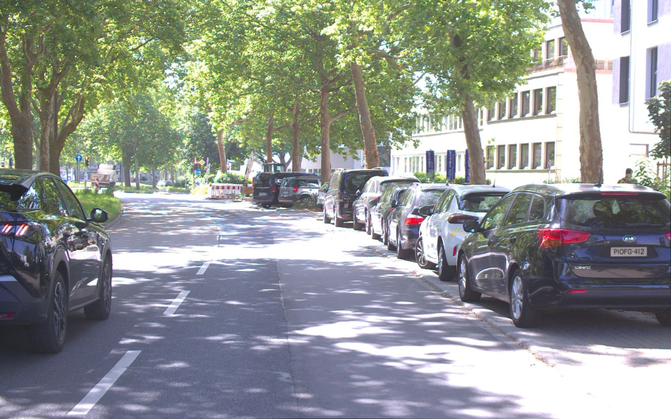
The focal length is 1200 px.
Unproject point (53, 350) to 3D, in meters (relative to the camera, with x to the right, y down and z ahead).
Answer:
(-2.36, 1.22, 10.10)

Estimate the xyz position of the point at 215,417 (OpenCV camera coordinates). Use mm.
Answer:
(-738, 1324, 7499)

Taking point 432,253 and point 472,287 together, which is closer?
point 472,287

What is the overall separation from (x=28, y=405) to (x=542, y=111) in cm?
5808

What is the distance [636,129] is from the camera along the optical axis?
5071cm

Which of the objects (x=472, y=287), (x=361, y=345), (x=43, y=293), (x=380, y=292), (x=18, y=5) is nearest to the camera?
(x=43, y=293)

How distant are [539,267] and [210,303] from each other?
463 centimetres

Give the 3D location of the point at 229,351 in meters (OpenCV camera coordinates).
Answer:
(-0.92, 1.28, 10.52)

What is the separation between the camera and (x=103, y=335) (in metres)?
11.5

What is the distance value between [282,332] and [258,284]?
5615 millimetres

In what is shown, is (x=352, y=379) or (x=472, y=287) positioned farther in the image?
(x=472, y=287)

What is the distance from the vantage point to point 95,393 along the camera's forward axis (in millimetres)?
8303

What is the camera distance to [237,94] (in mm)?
68743

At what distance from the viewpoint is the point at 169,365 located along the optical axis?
31.7 ft

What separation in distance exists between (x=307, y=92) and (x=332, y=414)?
62.0 m

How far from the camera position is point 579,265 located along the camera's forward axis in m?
11.5

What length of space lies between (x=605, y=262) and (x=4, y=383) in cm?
579

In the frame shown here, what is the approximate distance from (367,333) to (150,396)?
403 centimetres

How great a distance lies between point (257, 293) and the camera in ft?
54.7

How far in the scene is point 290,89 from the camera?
205 feet

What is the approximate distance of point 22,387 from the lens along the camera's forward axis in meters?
8.56

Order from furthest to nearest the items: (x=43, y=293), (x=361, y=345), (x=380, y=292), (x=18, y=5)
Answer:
(x=18, y=5) > (x=380, y=292) > (x=361, y=345) > (x=43, y=293)
